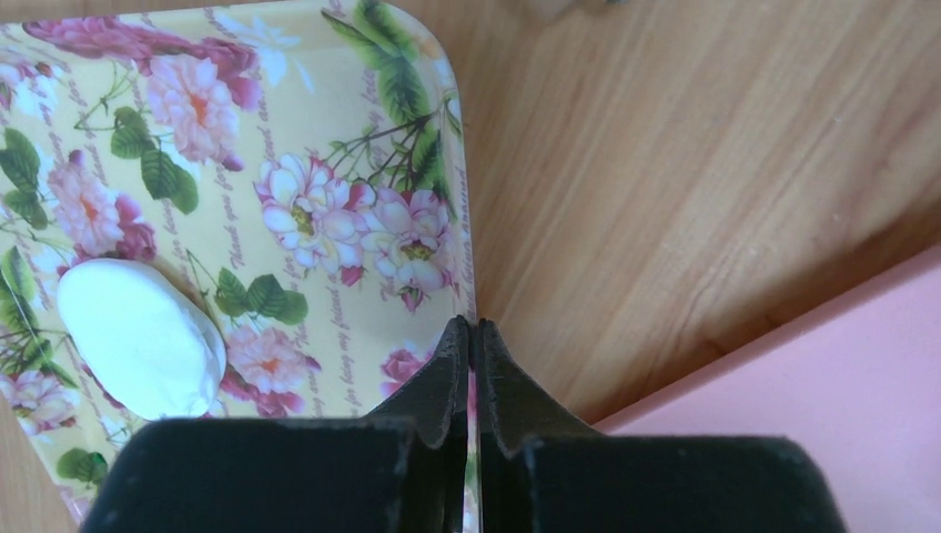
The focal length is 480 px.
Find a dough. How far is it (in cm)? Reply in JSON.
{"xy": [148, 341], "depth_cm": 16.9}
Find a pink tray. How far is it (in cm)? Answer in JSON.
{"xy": [831, 383], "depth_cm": 13.7}
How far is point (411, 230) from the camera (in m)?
0.143
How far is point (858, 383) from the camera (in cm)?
13.6
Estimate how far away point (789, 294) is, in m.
0.131
